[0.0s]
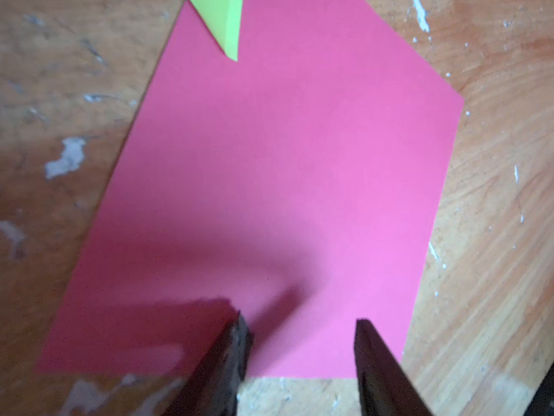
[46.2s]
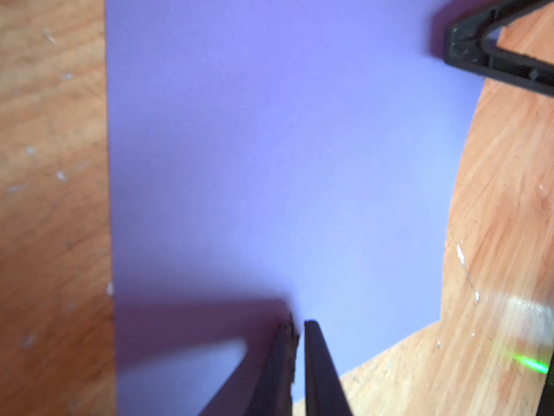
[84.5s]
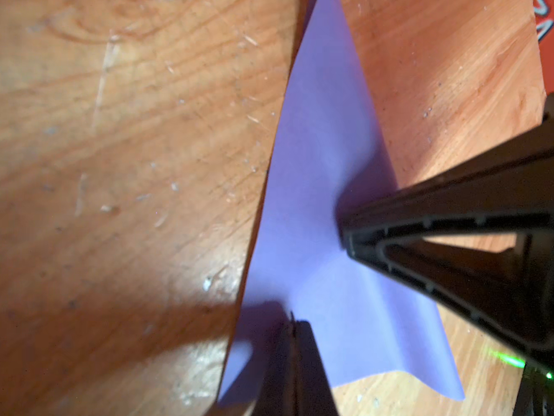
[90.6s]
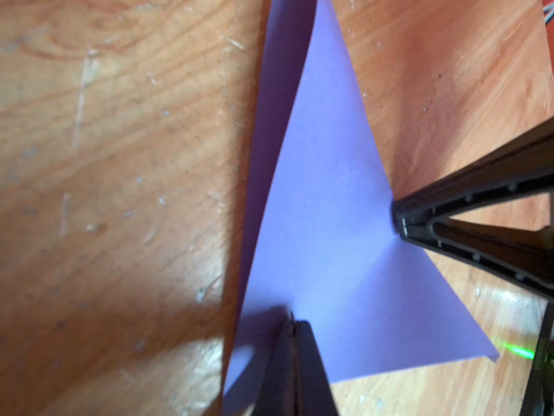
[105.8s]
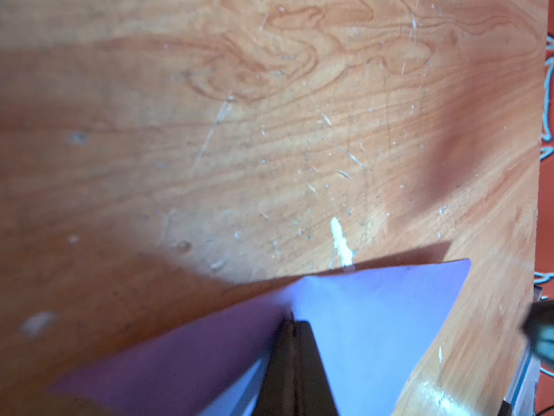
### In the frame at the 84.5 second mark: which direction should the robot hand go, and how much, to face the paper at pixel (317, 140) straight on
0.4 inches right, 2.0 inches up

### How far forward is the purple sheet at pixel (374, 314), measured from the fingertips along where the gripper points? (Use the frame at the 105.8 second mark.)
1.1 inches

